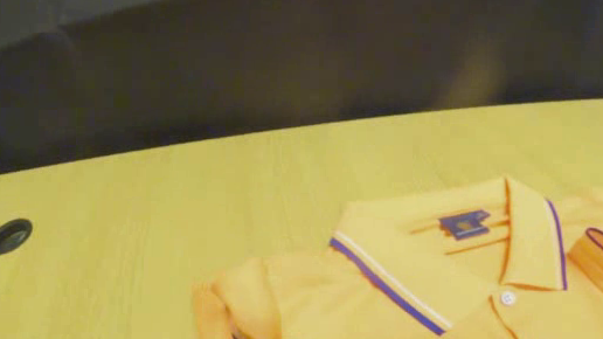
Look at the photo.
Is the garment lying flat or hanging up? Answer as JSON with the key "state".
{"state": "lying flat"}
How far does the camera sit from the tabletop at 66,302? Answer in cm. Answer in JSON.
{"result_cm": 20.5}
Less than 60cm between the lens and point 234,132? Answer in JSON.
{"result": true}
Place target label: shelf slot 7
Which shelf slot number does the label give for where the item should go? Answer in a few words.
slot 7
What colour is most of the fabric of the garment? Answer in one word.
Orange
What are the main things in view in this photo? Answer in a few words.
a collared shirt, a tabletop with a round dark hole
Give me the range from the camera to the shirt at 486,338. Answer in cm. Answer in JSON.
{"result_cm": 15.9}
